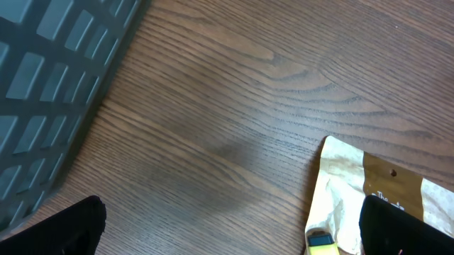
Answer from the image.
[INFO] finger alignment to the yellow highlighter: Right: 8.4 centimetres, then down: 11.5 centimetres
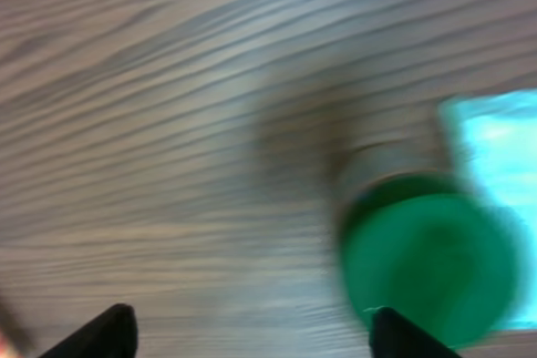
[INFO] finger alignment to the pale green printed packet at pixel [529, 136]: Right: 13.4 centimetres, then up: 2.3 centimetres
